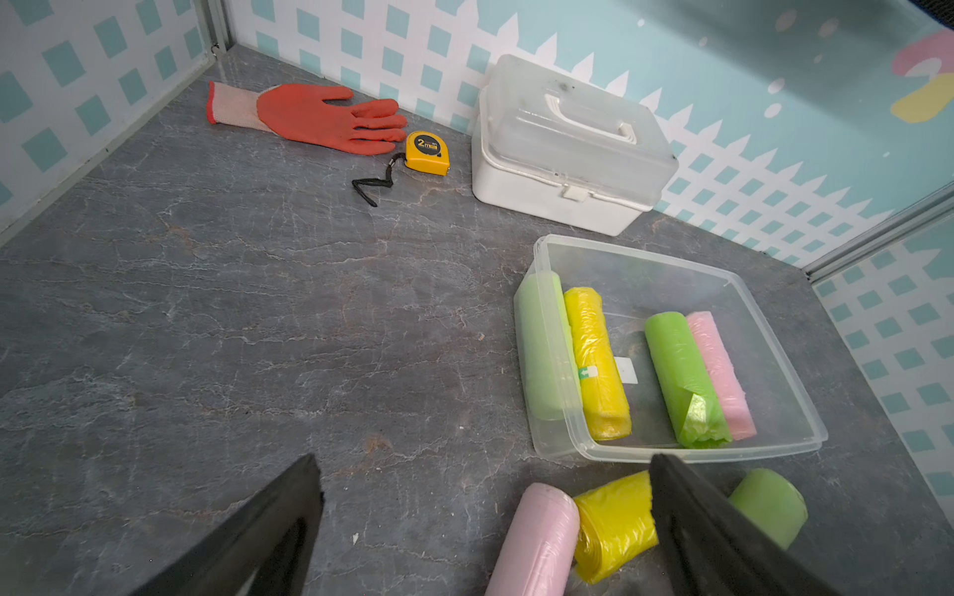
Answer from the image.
[request] Against the green roll seen at 697,418, is the pink roll seen at 531,572 positioned right or left in this shot?
[reply] left
[request] As seen in the picture, which way should the gripper move horizontally to close the gap between itself and the storage box seen at 571,152?
[reply] right
[request] With respect to the pink roll seen at 531,572, where is the green roll seen at 697,418 in depth from the camera: farther or closer?
[reply] farther
[request] The pink roll seen at 531,572 is the target. Does the storage box seen at 571,152 need to go farther from the camera or closer to it to reach it? Answer with one word.
[reply] closer
[request] In image coordinates, must the storage box seen at 571,152 move up or down to reach the green roll seen at 697,418?
[reply] down
